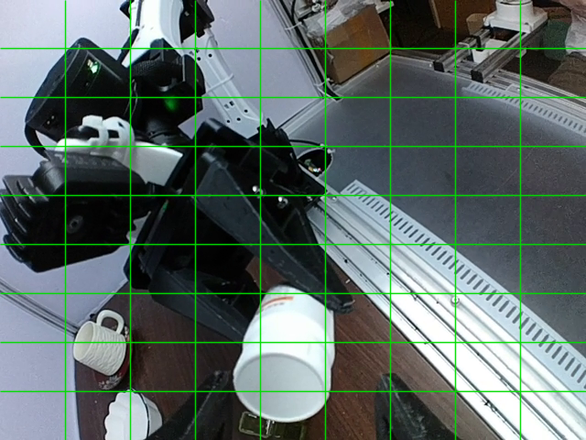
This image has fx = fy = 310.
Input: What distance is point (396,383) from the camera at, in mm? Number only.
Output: 81
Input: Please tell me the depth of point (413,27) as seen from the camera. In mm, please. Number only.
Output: 2569
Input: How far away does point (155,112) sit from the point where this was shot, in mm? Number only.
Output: 201
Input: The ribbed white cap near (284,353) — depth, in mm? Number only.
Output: 83
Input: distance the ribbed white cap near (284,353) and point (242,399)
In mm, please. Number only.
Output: 22
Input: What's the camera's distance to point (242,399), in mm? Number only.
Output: 85
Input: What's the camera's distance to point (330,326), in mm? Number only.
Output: 110
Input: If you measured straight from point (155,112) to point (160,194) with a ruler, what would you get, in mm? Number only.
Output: 99
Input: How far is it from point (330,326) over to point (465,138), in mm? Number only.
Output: 505
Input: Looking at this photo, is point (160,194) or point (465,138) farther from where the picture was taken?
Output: point (465,138)
